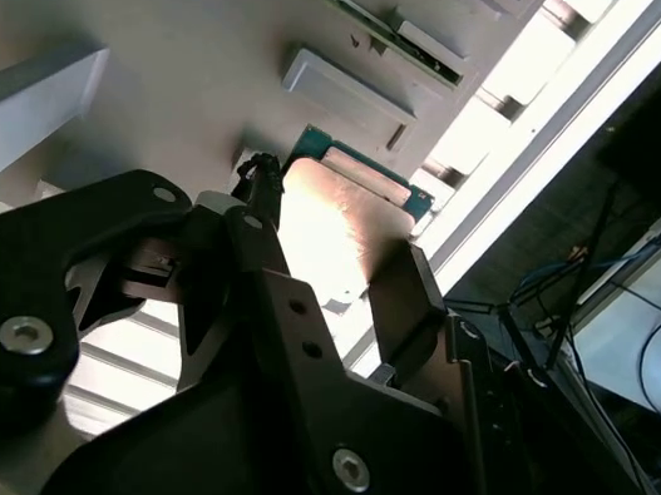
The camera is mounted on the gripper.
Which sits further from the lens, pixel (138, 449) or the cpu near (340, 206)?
cpu near (340, 206)

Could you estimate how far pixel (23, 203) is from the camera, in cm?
23.4

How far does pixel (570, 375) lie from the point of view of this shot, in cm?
110.5

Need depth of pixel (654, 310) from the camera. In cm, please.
122.1

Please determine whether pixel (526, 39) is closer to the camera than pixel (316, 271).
No

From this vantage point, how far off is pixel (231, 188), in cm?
22.7

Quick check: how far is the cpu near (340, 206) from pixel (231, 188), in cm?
9.2

